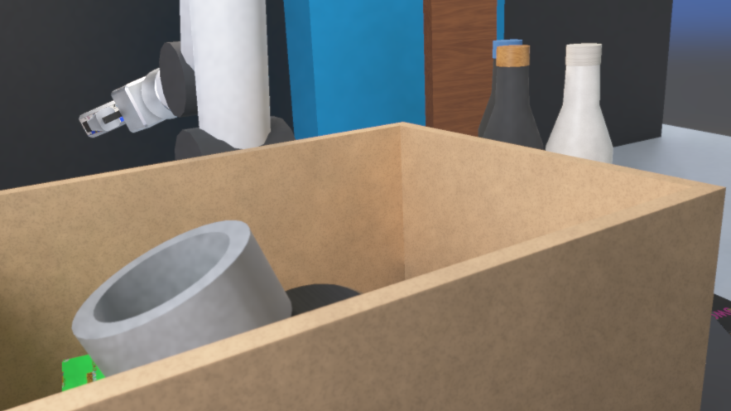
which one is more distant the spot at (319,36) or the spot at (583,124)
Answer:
The spot at (319,36).
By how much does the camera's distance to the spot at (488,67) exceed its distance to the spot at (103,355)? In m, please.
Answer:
1.882 m.
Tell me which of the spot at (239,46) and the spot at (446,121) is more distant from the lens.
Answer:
The spot at (446,121).
